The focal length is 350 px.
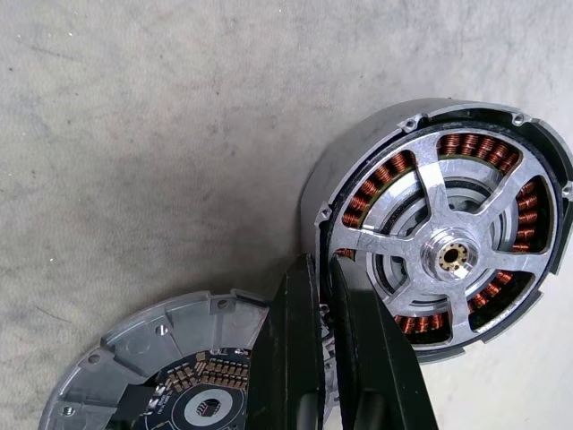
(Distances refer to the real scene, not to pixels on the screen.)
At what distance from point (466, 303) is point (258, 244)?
6.9cm

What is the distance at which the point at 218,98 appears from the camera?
3.97 inches

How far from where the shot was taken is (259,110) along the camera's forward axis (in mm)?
107

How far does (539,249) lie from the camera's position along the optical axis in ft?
0.361

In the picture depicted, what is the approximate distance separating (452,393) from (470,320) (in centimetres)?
10.7

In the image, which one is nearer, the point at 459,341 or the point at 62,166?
the point at 62,166

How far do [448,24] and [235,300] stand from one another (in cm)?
12.2

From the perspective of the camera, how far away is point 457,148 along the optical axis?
98 millimetres

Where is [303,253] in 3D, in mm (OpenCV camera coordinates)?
(6, 10, 94)

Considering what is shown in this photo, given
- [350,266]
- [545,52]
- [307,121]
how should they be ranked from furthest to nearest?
[545,52] → [307,121] → [350,266]

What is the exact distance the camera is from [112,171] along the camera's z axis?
9.5 cm

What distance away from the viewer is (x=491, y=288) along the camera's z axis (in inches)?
4.52

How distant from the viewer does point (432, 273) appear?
0.103 meters

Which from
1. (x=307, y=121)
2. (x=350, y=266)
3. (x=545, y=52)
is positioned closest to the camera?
(x=350, y=266)

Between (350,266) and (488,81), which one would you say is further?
(488,81)

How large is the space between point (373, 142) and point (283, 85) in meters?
0.035

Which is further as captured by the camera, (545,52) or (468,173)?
(545,52)

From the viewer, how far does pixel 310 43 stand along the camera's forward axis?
4.25 inches

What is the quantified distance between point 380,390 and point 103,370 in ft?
0.229

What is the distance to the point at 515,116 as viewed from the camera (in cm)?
9.7

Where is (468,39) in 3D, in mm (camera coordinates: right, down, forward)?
(71, -67, 133)

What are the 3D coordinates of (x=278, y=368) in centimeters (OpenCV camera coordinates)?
(-0.1, 2.8, 6.3)

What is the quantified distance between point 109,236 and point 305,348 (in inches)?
2.57
